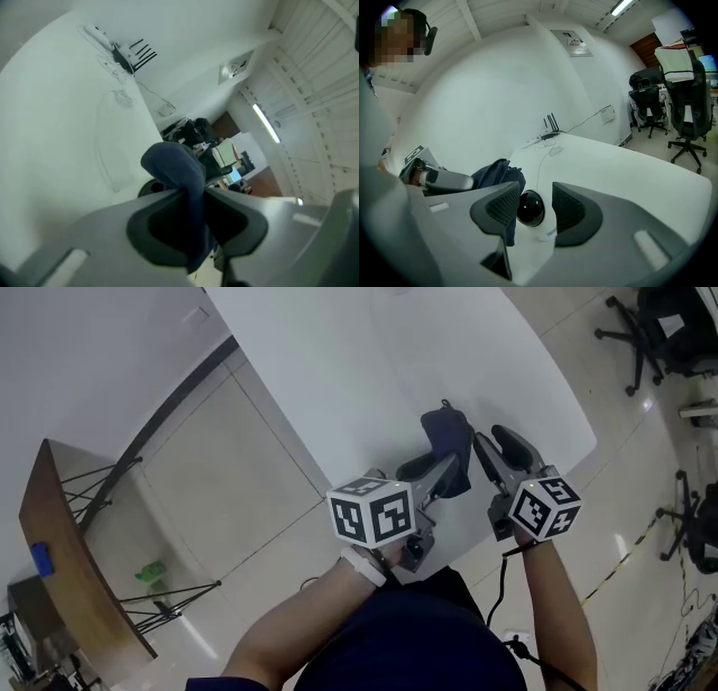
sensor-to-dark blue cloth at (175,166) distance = 9.4 cm
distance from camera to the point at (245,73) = 140.1 cm
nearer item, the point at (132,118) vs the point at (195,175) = The point at (195,175)
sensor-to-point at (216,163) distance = 142.8 cm
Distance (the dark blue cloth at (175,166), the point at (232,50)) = 150.5 cm
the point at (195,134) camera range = 186.5 cm
